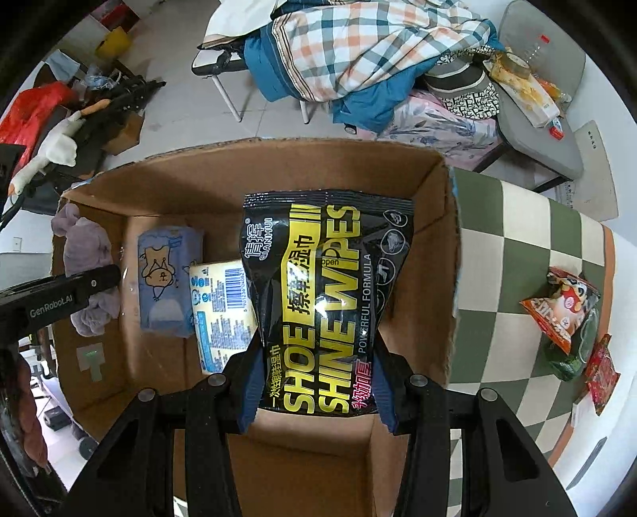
### Please determine how far apart the pale blue tissue pack at pixel (165,278) and the spot at pixel (176,301) are. Report lengths in cm. Leave out the unit.
2.4

### what is distance of the spot at pixel (176,301) to the camera
Report lengths in cm. Leave out the unit.
19.0

### distance from camera to the pale blue tissue pack at pixel (165,278)? Report lengths in cm. Leave out the unit.
19.3

### Give me the range from the camera to the spot at pixel (306,316). Report lengths in cm. Leave out the unit.
9.7

### So how far away from us is the spot at pixel (299,251) in this picture? Report lengths in cm. Leave out the unit.
9.8

### Tell me the distance from the viewpoint to the spot at pixel (360,366). Report lengths in cm. Leave out the unit.
9.6

### How far back from the lens is the spot at pixel (432,368)? Report lengths in cm. Leave out the unit.
10.4

